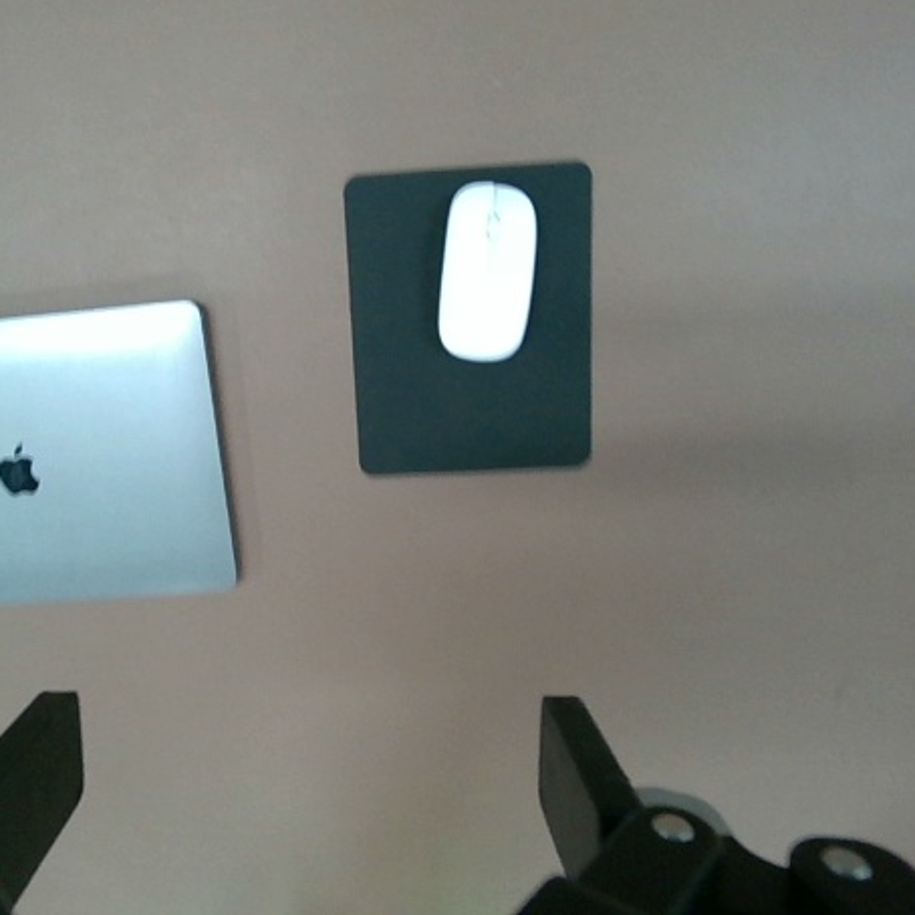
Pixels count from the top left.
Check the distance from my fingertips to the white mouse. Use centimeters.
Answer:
39.1 centimeters
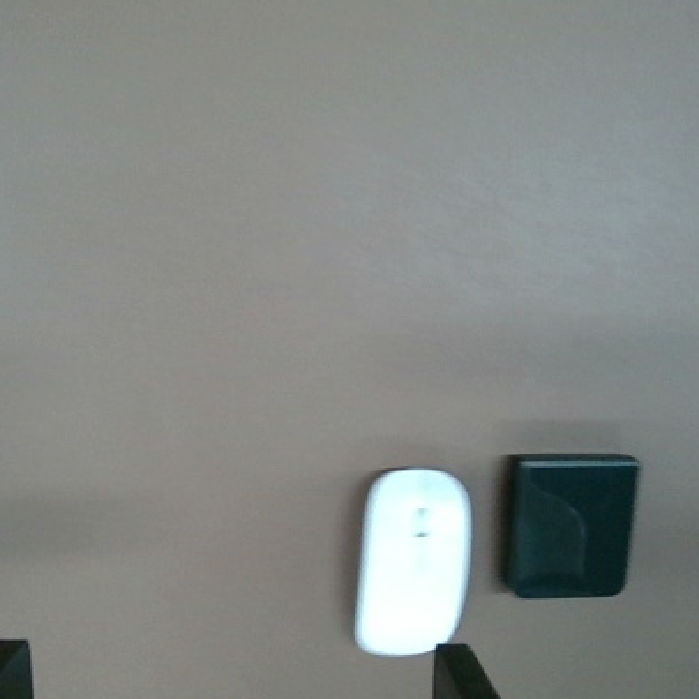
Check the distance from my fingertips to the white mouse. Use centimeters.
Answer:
22.4 centimeters
